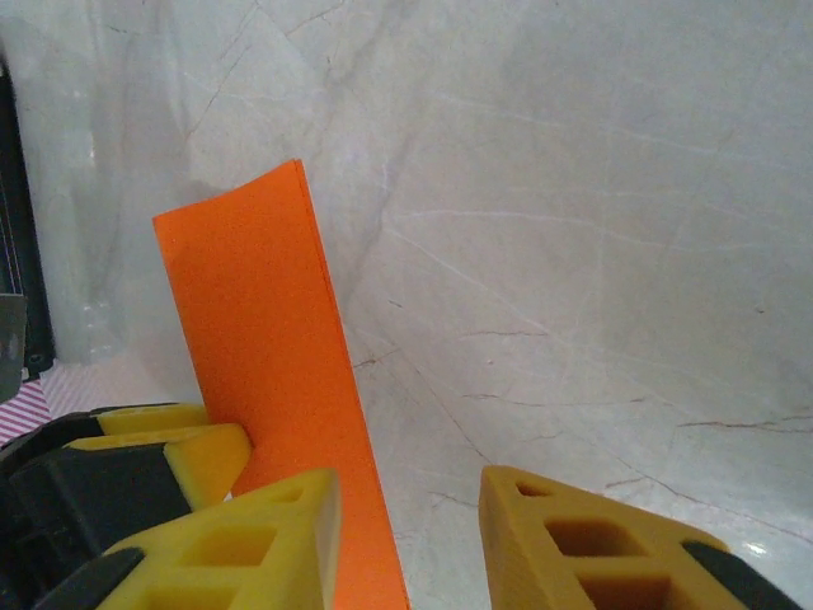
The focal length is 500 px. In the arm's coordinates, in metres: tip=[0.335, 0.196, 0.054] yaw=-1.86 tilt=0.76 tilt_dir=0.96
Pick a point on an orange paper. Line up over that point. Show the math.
Orange paper: at (244, 257)
Where the gripper would land: (523, 417)
Offset right in the picture ≈ -0.113 m
Offset up in the picture ≈ 0.031 m
Picture right, in the arm's axes = (cos(yaw), sin(yaw)) = (cos(-1.86), sin(-1.86)) = (-0.285, -0.958)
Picture up, in the arm's axes = (-sin(yaw), cos(yaw)) = (0.958, -0.285)
Move = offset right × picture right + offset up × picture up = -0.113 × (-0.285, -0.958) + 0.031 × (0.958, -0.285) = (0.062, 0.099) m
New position = tip + move = (0.335, 0.196) + (0.062, 0.099) = (0.397, 0.295) m
Distance to move = √(0.062² + 0.099²) = 0.117 m
Lined up to begin with (within 0.02 m)? 0.117 ≥ 0.02, so no
